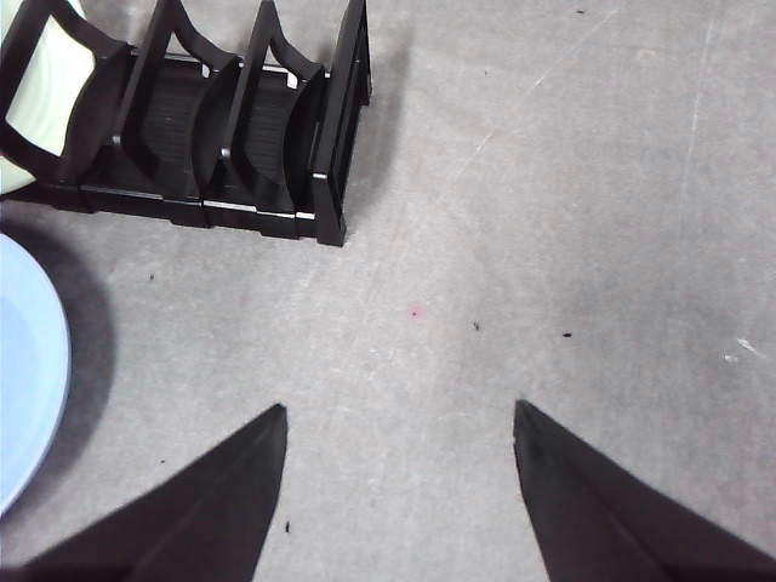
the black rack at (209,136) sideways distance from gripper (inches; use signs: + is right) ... -4.4
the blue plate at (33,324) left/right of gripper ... left
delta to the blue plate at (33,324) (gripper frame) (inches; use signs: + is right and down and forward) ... (-8.0, 2.3, 6.9)
